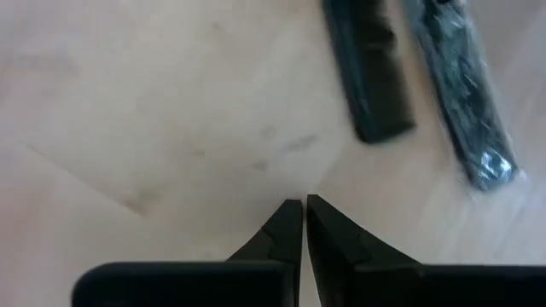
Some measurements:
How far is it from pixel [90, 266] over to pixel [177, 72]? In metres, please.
About 0.08 m, straight-line.
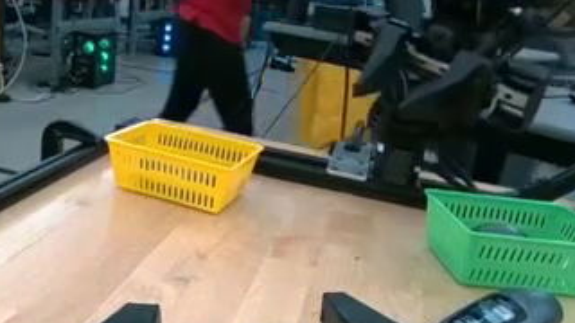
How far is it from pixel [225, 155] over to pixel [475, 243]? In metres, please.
About 0.31 m, straight-line.
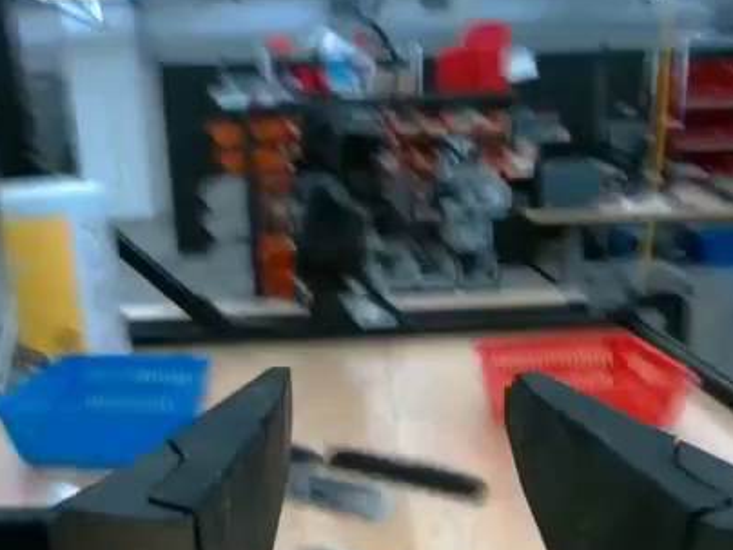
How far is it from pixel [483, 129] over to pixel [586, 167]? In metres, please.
About 0.43 m, straight-line.
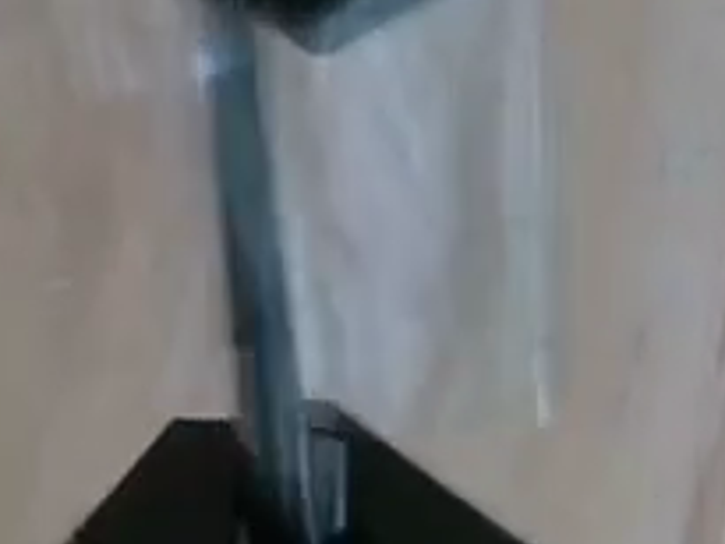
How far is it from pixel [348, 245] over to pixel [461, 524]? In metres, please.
About 0.15 m, straight-line.
